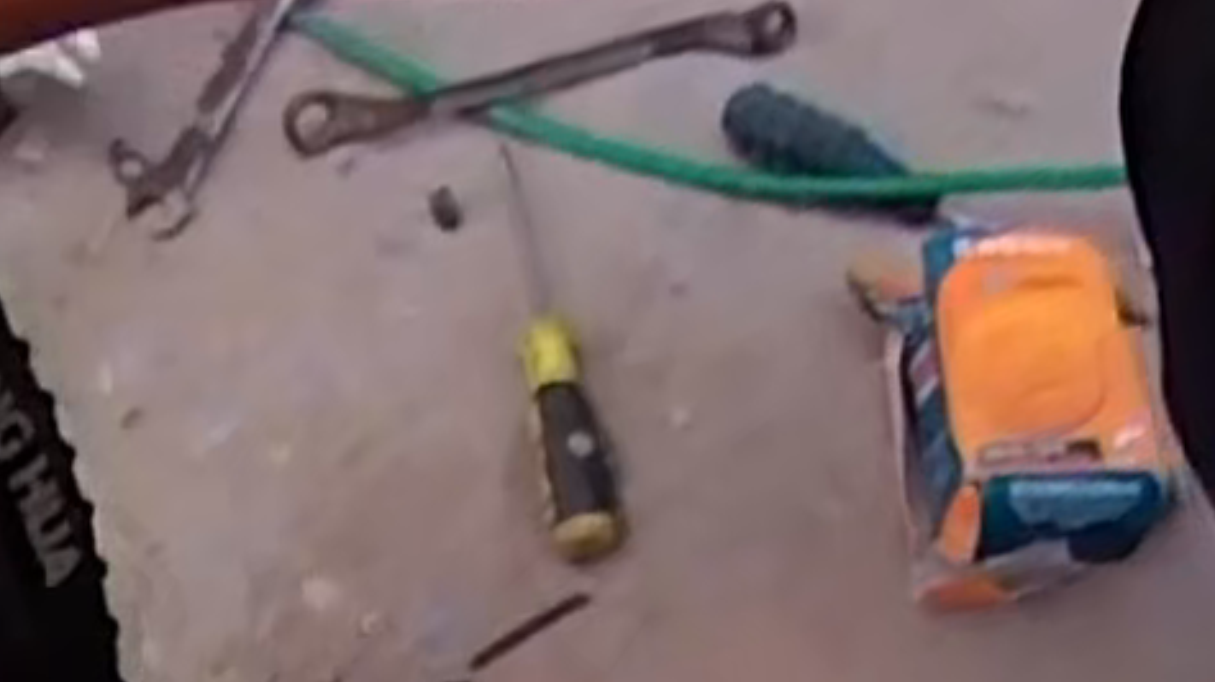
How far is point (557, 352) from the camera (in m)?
0.75
